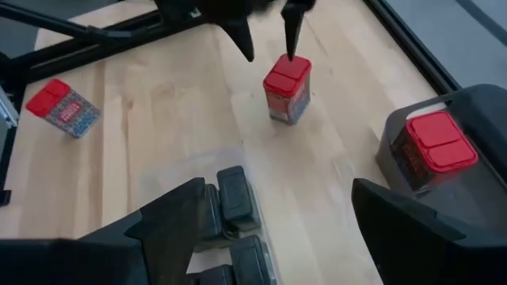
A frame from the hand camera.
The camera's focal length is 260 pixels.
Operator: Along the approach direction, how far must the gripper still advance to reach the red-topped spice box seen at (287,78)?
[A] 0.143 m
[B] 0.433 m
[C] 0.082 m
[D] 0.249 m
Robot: [D]
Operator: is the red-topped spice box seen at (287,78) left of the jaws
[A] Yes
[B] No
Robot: [B]
